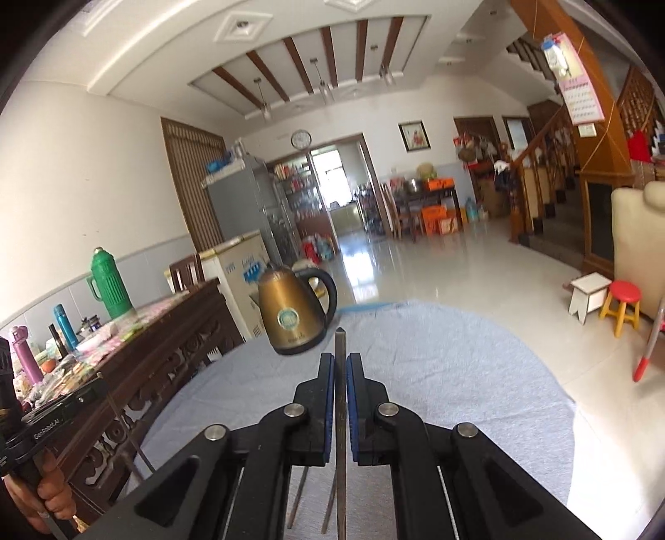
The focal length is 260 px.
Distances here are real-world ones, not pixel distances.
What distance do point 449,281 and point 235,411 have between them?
2121 millimetres

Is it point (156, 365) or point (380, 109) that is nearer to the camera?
point (156, 365)

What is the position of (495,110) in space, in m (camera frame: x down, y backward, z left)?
(-3.677, -3.384, -3.187)

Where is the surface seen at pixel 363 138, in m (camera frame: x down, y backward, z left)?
(-2.767, -3.944, -0.481)

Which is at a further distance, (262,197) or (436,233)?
(436,233)

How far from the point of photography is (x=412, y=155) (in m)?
3.993

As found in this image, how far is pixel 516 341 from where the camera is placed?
406 mm

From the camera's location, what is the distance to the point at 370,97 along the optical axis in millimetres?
3604

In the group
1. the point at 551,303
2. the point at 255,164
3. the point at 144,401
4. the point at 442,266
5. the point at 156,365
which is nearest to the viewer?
the point at 144,401

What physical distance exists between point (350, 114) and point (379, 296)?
3550mm

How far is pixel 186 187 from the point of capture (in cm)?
229.2

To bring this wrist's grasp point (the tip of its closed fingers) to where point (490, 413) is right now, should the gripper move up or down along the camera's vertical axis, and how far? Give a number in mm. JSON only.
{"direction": "down", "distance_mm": 140}

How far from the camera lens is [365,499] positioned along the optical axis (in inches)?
9.46

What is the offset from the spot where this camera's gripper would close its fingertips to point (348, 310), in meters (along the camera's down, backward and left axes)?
(0.015, -0.649, -0.033)

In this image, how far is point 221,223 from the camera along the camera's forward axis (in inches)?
111.49

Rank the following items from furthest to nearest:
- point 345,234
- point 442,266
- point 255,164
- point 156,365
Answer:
point 345,234 → point 255,164 → point 442,266 → point 156,365

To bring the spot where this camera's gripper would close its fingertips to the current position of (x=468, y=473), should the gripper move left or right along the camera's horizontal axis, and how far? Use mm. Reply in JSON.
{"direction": "right", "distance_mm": 33}

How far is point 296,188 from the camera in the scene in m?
4.379

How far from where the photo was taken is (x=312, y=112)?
376.9cm

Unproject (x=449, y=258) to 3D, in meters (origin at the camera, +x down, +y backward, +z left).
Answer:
(-0.384, -2.661, -1.269)

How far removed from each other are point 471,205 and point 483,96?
2453 millimetres

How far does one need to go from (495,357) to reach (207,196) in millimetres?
3251

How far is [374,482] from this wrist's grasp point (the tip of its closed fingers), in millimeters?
252

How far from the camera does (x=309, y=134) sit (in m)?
3.947

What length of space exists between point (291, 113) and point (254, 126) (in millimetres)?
686

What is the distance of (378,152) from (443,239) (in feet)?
6.540

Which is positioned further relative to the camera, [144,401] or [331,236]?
[331,236]
